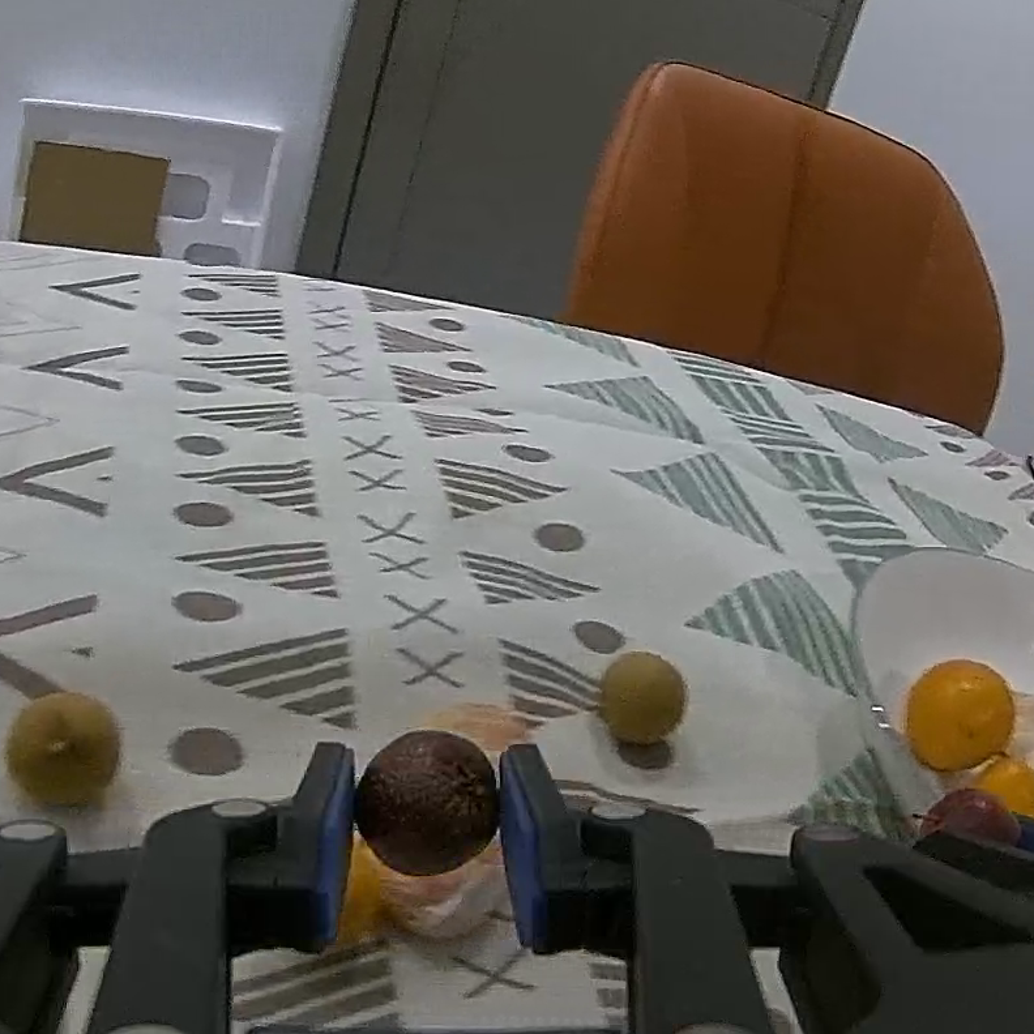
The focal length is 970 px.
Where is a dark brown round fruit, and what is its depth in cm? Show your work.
Location: (424, 794)
Edges: (426, 731), (426, 875)
Apparent size = 875 - 731 = 144 px
Real size ~ 2.1 cm
Depth = focal length * real size / apparent size = 970 * 2.1 / 144 = 14.1 cm
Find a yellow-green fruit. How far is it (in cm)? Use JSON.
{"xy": [62, 740], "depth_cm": 20.3}
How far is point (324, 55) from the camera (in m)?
1.508
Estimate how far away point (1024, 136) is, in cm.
113.5
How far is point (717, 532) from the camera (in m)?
0.381
